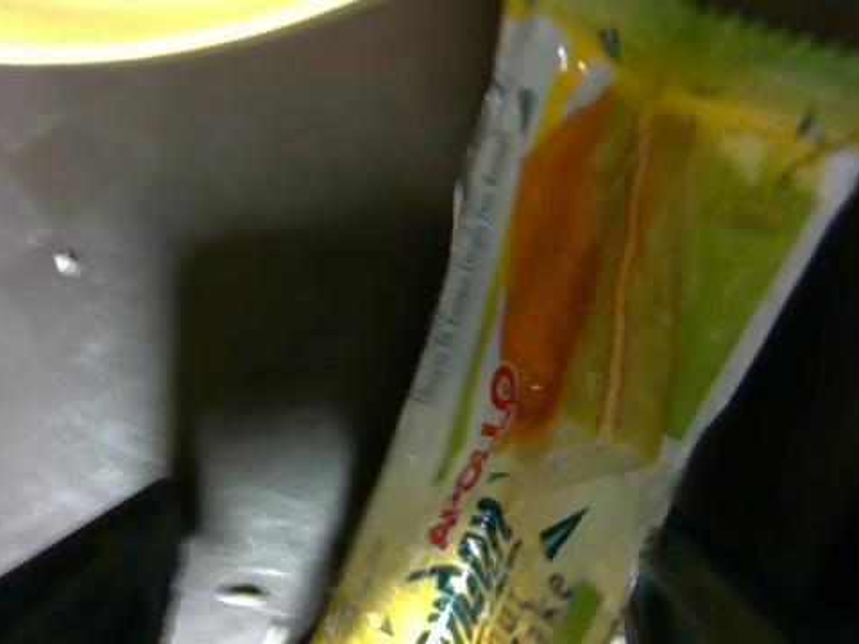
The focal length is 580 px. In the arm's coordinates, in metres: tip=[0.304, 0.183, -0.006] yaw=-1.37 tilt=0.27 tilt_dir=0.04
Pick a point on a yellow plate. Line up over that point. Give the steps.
Yellow plate: pixel (24, 33)
Where the gripper would land: (389, 532)
Gap right in the picture ≈ -0.048 m
Gap up in the picture ≈ 0.074 m
Picture right, in the arm's axes = (cos(yaw), sin(yaw)) = (cos(-1.37), sin(-1.37)) = (0.199, -0.980)
Picture up, in the arm's axes = (-sin(yaw), cos(yaw)) = (0.980, 0.199)
Move = gap right × picture right + gap up × picture up = -0.048 × (0.199, -0.980) + 0.074 × (0.980, 0.199) = (0.063, 0.062) m
New position = tip + move = (0.304, 0.183) + (0.063, 0.062) = (0.367, 0.245) m
Distance to move = √(0.063² + 0.062²) = 0.088 m
Lined up before the move (within 0.02 m)? 0.088 ≥ 0.02, so no
